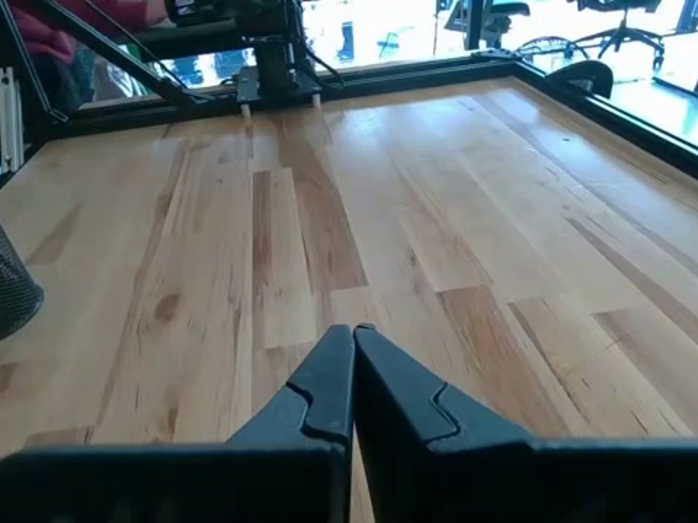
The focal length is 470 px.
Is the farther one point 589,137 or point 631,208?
point 589,137

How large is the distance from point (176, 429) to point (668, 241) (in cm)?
37.6

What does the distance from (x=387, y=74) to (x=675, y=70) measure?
353.4cm

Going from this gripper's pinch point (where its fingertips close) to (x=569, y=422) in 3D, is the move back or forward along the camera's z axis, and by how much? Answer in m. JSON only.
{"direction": "forward", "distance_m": 0.144}

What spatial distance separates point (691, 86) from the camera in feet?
10.379

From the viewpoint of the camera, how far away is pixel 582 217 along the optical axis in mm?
411

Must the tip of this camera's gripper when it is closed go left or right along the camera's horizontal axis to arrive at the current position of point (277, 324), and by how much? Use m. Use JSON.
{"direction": "left", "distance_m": 0.052}

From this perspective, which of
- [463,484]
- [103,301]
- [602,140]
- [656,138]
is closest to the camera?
[463,484]

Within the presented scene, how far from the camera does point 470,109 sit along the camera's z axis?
0.644m

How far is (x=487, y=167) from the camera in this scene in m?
0.501

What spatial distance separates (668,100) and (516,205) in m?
3.325

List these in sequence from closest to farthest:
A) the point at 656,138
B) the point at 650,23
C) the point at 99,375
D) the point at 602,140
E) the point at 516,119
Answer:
1. the point at 99,375
2. the point at 656,138
3. the point at 602,140
4. the point at 516,119
5. the point at 650,23

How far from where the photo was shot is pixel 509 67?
0.756 m

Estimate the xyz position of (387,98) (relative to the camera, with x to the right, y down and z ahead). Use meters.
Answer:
(0.056, -0.245, 0.715)

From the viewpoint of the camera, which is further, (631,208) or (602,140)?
(602,140)

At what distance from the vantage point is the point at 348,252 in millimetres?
392

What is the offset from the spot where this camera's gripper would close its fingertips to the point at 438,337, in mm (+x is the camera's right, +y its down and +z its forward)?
(54, 30, 198)

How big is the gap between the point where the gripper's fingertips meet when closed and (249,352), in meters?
0.212

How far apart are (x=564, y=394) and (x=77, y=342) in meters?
0.317

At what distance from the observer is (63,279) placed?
385 mm

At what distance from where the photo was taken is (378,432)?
80 mm

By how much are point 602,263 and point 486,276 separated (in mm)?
85

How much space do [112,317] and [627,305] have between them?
35.9 cm

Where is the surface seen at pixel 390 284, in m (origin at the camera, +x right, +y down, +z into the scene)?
(0.030, 0.017, 0.354)

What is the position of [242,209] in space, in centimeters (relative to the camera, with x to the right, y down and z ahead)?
(-10.6, -5.1, 46.3)

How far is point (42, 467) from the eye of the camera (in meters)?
0.033
